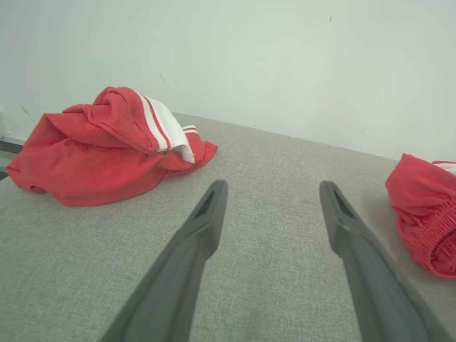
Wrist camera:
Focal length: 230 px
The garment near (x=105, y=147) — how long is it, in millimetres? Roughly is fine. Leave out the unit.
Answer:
180
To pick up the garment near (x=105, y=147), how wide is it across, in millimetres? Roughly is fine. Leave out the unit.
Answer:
98
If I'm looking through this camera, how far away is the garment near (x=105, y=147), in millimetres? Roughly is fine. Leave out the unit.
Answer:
221
